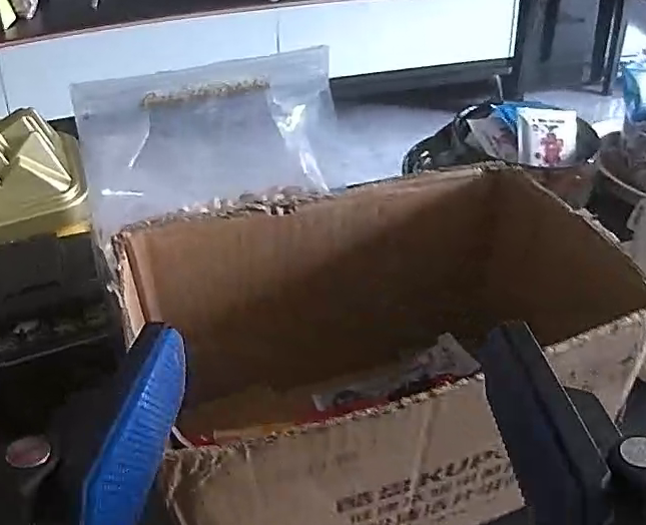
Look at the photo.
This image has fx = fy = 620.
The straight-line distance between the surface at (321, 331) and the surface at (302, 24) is 110 centimeters.
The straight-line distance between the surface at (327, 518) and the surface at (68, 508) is 20 centimeters.
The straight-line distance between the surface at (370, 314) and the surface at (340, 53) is 114 centimeters.
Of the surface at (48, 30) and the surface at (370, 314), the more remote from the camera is the surface at (48, 30).
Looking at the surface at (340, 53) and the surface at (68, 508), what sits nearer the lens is the surface at (68, 508).
